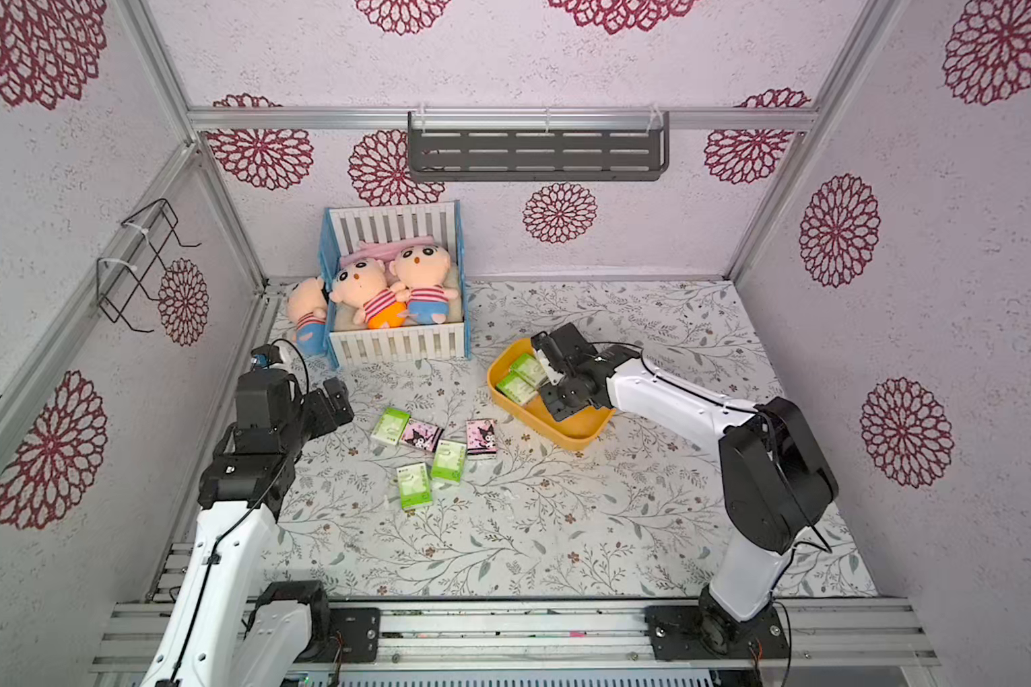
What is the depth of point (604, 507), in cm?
88.7
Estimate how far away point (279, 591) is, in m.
0.667
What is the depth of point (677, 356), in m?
1.099
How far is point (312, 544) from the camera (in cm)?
84.3
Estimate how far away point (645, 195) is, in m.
1.120
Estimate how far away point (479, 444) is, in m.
0.934
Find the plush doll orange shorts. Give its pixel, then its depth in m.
(365, 287), 1.037 m
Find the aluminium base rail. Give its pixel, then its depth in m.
(419, 636), 0.768 m
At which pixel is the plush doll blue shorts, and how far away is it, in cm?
(421, 272), 104.9 cm
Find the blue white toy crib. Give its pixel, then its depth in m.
(392, 274), 1.070 m
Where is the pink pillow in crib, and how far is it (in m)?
(384, 250), 1.152 m
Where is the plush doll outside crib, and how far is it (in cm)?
(306, 298), 108.6 cm
